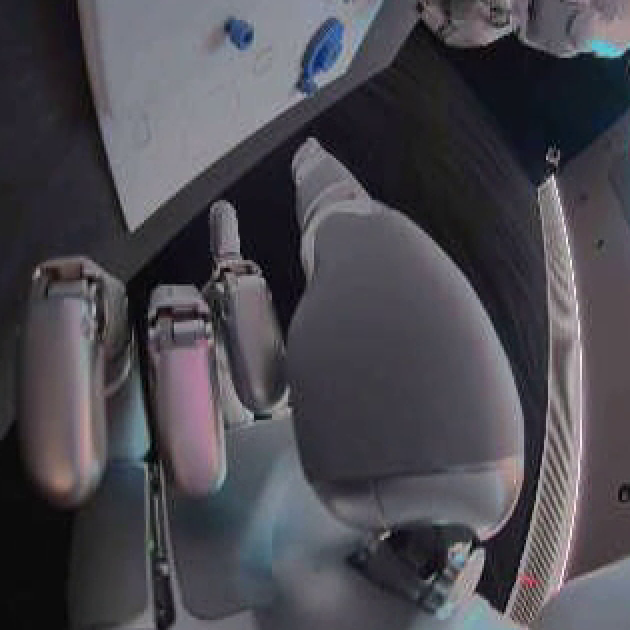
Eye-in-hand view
(1) Depth of pixel 75,81 from the viewer (mm)? Roughly is fine. Return JSON.
Solution: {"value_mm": 72}
(2) Between pixel 161,79 and pixel 141,131, what's the distance (mm)? Roughly is fine. Return JSON.
Solution: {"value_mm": 29}
(3) Say which is nearer to the lens: pixel 91,239 or pixel 175,29. Return JSON.
Solution: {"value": "pixel 175,29"}
(4) Estimate depth: pixel 335,3. In mm, please. Roughly is fine. Return JSON.
Solution: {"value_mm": 183}
